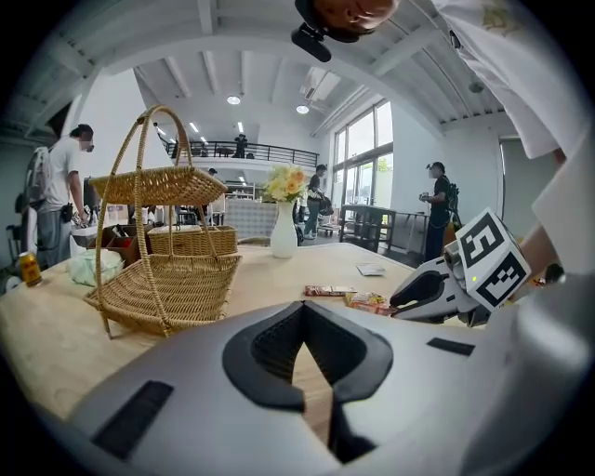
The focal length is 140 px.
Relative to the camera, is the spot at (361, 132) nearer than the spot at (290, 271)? No.
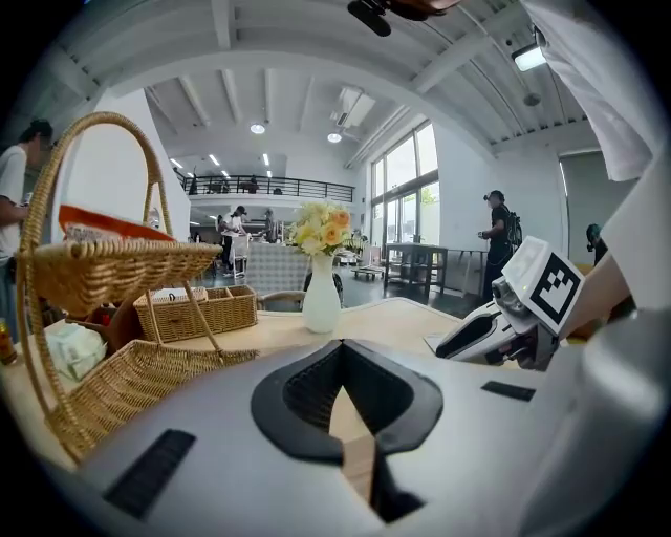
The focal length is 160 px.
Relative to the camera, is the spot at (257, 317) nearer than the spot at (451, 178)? Yes.
